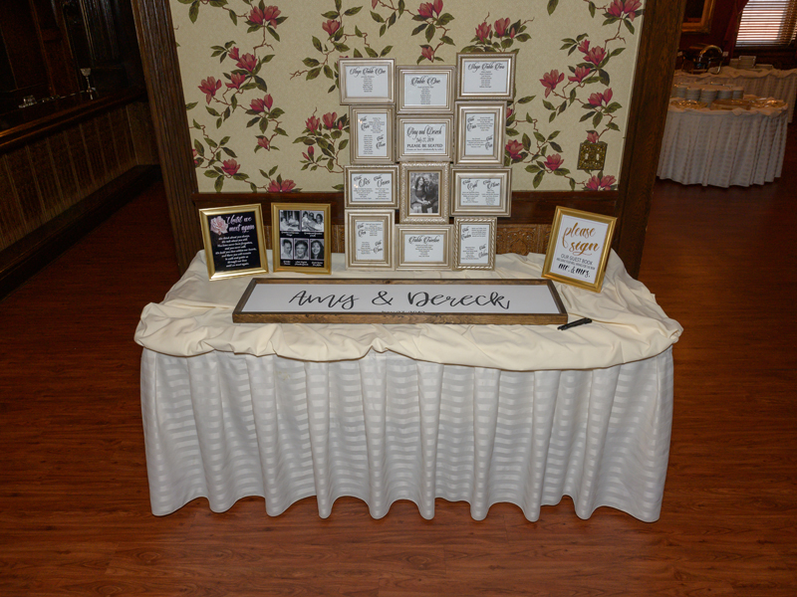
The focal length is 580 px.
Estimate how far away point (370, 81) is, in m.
1.623
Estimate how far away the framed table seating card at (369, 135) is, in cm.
166.1
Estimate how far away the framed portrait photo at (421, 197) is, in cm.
172.2
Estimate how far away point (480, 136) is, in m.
1.665
